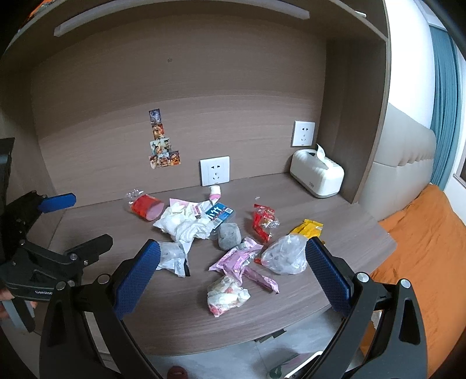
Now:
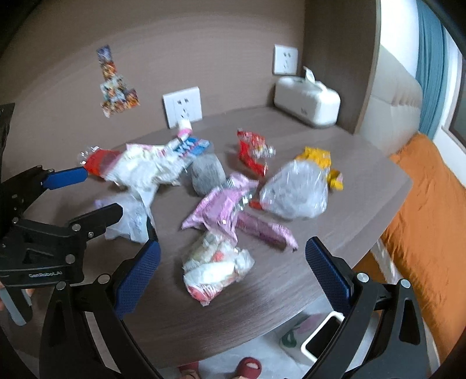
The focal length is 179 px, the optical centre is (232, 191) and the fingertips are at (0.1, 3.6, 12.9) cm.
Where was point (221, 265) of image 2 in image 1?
[230, 295]
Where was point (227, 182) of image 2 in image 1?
[241, 244]
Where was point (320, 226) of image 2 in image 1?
[299, 281]
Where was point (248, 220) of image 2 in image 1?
[250, 271]
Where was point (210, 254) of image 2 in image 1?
[225, 288]
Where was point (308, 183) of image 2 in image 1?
[295, 252]
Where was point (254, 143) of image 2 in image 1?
[265, 216]
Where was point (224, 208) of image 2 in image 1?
[237, 263]
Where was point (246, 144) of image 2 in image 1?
[259, 215]
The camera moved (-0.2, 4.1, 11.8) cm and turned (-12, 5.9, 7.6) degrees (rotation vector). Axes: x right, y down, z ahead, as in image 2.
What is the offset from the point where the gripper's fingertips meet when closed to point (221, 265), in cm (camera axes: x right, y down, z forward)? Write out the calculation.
Same point in image 1: (230, 295)
Lens distortion: too large to triangulate
Estimated depth ≈ 14.1 cm
Right of the camera ≈ -0.9 cm
Down from the camera ≈ 6.2 cm
Offset = (right, down, depth) - fingertips = (-0.9, 6.2, 14.1) - (0.1, 3.6, 12.9) = (-1.0, 2.6, 1.2) cm
Is that point where the fingertips would close? no
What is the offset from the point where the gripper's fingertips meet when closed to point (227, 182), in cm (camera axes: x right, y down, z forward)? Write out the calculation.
Same point in image 1: (241, 244)
Lens distortion: too large to triangulate
Estimated depth ≈ 22.8 cm
Right of the camera = (x - centre x) * depth / focal length = (227 - 232) * 22.8 / 179 = -0.6 cm
Down from the camera = (y - centre y) * depth / focal length = (182 - 191) * 22.8 / 179 = -1.1 cm
Offset = (right, down, depth) - fingertips = (-0.6, -1.1, 22.8) - (0.1, 3.6, 12.9) = (-0.7, -4.7, 9.9) cm
Is that point where the fingertips would close? no
